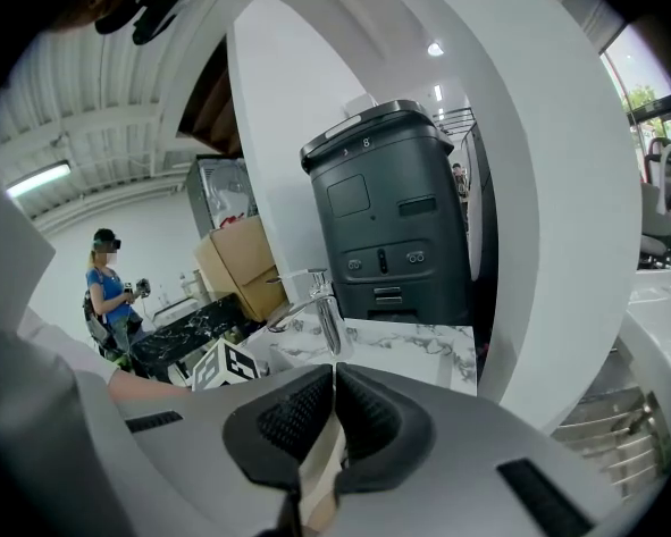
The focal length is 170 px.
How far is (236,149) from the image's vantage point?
6.223 ft

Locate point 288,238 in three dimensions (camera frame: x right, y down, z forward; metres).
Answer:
(-0.226, -0.145, 0.817)

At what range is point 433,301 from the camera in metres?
0.559

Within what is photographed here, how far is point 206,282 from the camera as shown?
1042 mm

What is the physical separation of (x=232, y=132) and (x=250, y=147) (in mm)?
1848

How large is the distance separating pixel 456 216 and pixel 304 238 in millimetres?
692

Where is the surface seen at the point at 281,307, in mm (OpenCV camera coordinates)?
(-303, 213, 912)

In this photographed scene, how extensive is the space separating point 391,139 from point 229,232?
72.5cm

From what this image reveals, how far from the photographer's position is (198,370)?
15.9 cm

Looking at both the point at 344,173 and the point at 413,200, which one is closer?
the point at 413,200

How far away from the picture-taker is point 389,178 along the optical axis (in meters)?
0.513

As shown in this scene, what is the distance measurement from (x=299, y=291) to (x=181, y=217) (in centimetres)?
347.0

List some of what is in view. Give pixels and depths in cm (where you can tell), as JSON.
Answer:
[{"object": "dark bin", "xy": [389, 214], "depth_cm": 54.9}, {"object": "person", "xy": [109, 293]}]

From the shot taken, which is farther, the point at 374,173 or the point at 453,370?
the point at 374,173

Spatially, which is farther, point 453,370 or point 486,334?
point 486,334

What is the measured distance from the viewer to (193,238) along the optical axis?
9.115 feet

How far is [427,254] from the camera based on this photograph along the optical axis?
0.531 meters

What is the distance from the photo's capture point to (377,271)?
63.5 centimetres
